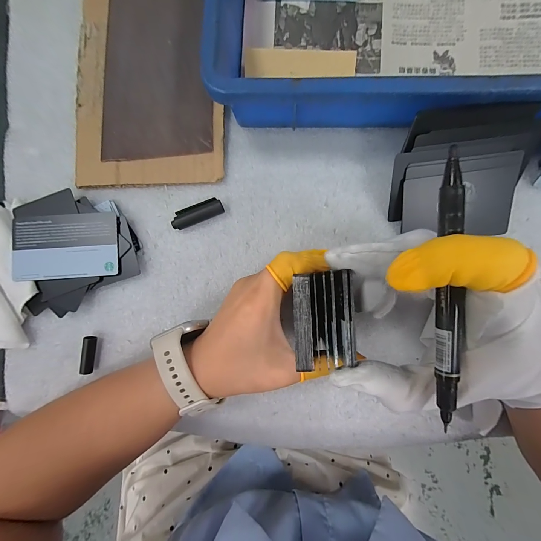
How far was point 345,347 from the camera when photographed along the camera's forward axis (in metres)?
0.147

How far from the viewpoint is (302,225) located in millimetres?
234

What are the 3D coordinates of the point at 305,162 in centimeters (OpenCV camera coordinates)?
(3.1, -9.5, 23.9)

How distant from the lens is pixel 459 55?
0.232 meters

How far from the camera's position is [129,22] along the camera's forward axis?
0.239 metres

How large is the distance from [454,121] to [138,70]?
0.259 m

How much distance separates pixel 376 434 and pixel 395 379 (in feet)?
0.388

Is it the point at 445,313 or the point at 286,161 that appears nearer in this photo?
the point at 445,313

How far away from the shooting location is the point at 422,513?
0.908 metres

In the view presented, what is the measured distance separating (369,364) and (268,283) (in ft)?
0.234

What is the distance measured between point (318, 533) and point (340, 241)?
0.777 feet

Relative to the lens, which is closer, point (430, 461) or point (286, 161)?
point (286, 161)

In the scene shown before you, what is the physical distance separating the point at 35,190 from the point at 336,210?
0.263 m

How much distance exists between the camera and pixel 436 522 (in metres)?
0.901

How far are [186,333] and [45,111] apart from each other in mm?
242

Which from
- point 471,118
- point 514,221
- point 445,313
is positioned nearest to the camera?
point 445,313

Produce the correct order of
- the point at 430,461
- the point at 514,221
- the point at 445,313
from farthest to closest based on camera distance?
the point at 430,461 → the point at 514,221 → the point at 445,313

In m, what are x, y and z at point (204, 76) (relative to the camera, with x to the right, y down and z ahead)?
(-0.043, -0.128, 0.179)

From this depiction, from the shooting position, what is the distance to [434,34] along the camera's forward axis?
0.235m

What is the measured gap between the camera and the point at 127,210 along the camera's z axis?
0.239 meters

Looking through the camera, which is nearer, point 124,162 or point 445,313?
point 445,313

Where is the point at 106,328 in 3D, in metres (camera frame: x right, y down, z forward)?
(-0.141, 0.050, 0.233)

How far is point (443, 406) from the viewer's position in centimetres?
12.7
